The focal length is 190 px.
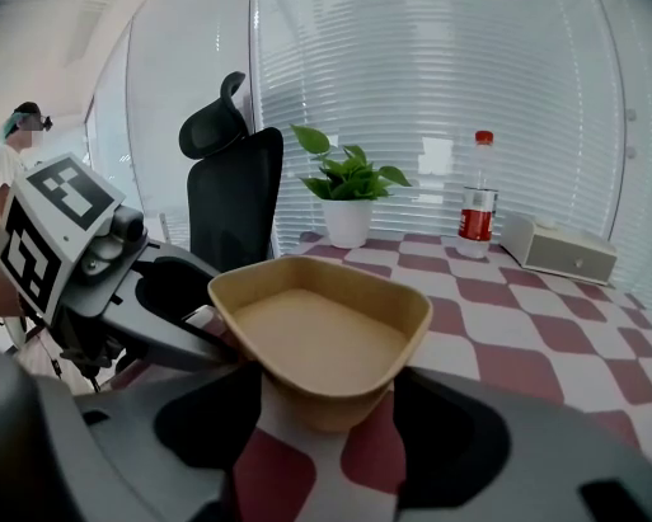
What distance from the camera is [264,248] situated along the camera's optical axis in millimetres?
405

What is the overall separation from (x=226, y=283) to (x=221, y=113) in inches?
17.75

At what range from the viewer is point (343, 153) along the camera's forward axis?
485 millimetres

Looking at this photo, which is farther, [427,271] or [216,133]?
[216,133]

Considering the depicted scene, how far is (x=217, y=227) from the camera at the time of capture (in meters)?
0.501

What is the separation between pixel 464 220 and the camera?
0.989ft

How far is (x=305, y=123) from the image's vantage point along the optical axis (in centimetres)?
48.6

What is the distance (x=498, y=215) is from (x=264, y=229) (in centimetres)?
56.3

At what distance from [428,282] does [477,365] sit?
0.453 ft

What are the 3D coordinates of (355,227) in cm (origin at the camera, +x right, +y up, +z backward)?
(5.4, 6.2, -35.5)

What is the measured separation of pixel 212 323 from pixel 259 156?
1.104ft

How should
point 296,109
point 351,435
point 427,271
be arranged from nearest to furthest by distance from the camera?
point 351,435 → point 427,271 → point 296,109

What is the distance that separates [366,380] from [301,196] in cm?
56.7

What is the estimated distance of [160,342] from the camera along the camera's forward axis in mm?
90

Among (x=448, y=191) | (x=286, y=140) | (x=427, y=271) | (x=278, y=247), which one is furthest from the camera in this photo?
(x=278, y=247)

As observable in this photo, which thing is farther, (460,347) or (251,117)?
(251,117)

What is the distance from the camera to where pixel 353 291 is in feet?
0.457

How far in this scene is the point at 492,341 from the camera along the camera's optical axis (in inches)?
5.54

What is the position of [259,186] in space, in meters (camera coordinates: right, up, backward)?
(-0.136, 0.155, -0.374)

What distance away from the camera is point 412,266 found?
0.297 metres

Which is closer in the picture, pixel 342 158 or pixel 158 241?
pixel 158 241

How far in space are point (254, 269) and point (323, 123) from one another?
48.0cm

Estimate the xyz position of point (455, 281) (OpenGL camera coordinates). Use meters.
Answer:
(0.188, -0.027, -0.244)
